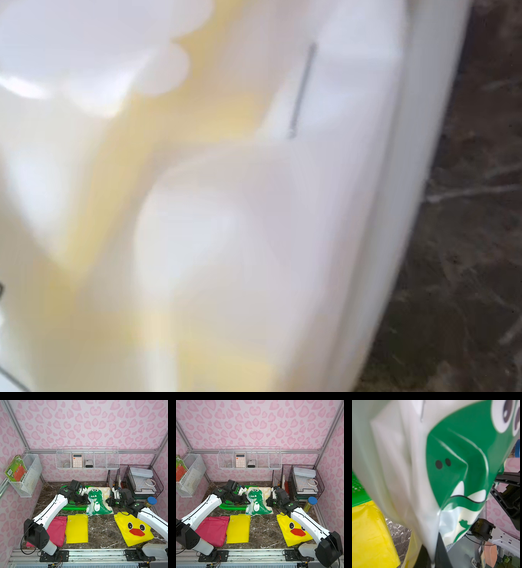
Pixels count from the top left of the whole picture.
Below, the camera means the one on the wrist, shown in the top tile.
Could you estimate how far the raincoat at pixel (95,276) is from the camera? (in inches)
approx. 3.6 inches
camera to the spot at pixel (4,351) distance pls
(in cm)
approx. 9.6 centimetres
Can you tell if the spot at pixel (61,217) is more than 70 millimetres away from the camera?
yes
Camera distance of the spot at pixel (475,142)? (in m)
approx. 0.313 metres
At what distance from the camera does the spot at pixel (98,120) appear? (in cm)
approx. 8.8 centimetres
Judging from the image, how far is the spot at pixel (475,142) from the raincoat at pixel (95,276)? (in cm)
approx. 26.8 centimetres
